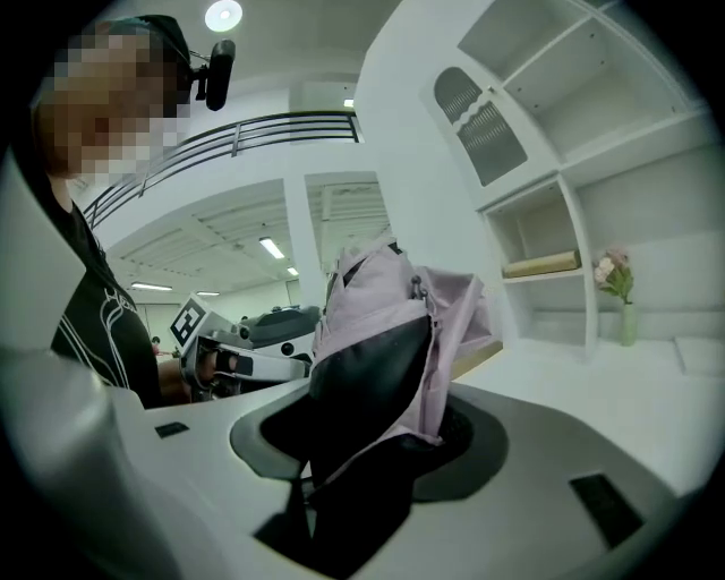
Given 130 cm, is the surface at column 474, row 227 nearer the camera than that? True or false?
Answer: true
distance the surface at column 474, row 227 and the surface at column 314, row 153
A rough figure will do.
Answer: 177 cm
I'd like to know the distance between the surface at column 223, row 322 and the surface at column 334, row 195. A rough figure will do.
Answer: 259 cm
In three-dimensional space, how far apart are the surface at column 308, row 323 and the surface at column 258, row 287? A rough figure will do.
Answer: 512 cm
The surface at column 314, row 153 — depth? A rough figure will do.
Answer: 152 cm
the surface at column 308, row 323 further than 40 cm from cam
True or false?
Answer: true
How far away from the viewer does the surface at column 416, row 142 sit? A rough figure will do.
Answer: 101 cm
